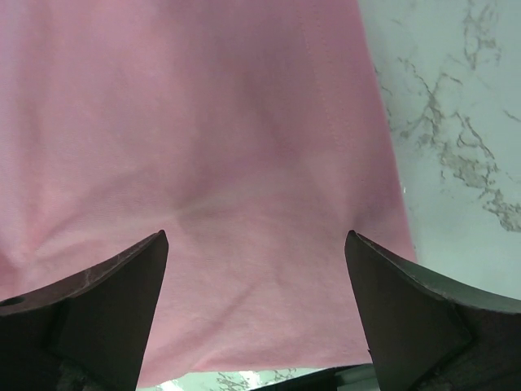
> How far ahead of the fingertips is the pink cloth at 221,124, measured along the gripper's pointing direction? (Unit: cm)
3.8 cm along the approach axis.
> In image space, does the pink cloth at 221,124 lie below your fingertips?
No.
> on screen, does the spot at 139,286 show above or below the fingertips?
The spot at 139,286 appears below the fingertips in the 2D image.
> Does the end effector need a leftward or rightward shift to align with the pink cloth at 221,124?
Going by the photo, left.
